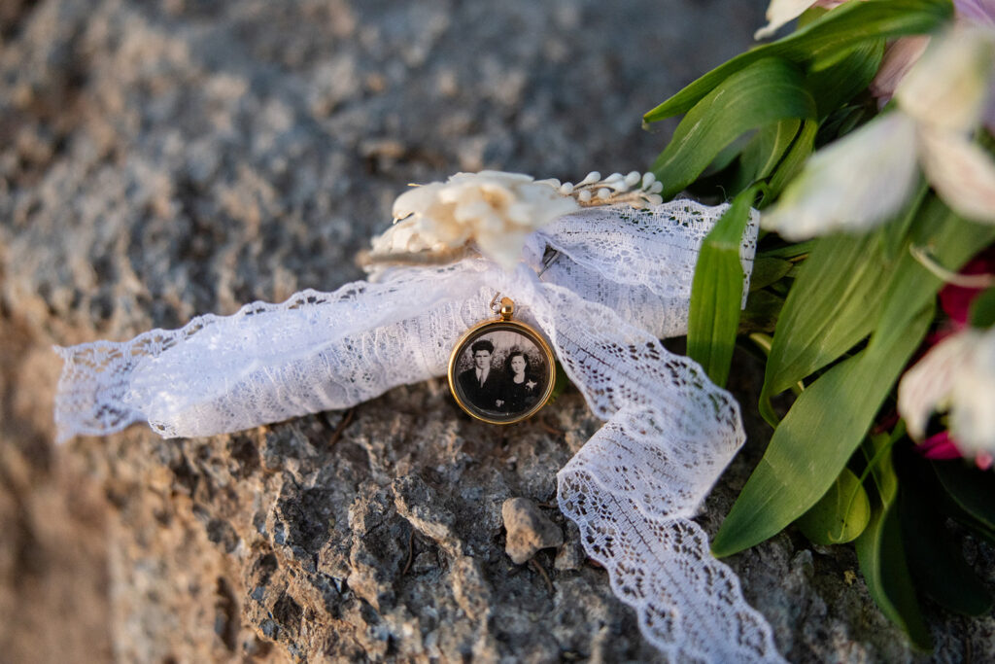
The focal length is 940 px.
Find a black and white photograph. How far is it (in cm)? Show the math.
Pixel: (501, 373)
Endpoints: (450, 377), (552, 369)
Apparent span = √((552 − 450)² + (377 − 369)²) = 102 px
True span ≈ 2.4 cm
Distance from the camera = focal length × true span ÷ apparent span = 940 × 2.4 ÷ 102 = 22.1 cm
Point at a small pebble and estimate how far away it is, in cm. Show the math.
Pixel: (528, 530)
Endpoints: (508, 499), (538, 549)
Apparent span = √((538 − 508)² + (549 − 499)²) = 58 px
True span ≈ 1.3 cm
Distance from the camera = focal length × true span ÷ apparent span = 940 × 1.3 ÷ 58 = 21.1 cm
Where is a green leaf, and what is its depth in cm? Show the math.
Pixel: (819, 436)
Endpoints: (719, 555), (926, 306)
Apparent span = √((926 − 719)² + (555 − 306)²) = 324 px
True span ≈ 6.8 cm
Distance from the camera = focal length × true span ÷ apparent span = 940 × 6.8 ÷ 324 = 19.7 cm
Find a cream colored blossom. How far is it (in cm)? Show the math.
Pixel: (496, 212)
Endpoints: (373, 239), (657, 182)
Apparent span = √((657 − 373)² + (239 − 182)²) = 290 px
True span ≈ 6.1 cm
Distance from the camera = focal length × true span ÷ apparent span = 940 × 6.1 ÷ 290 = 19.8 cm
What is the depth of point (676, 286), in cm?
21.1
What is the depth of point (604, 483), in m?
0.210
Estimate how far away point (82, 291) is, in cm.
28.1
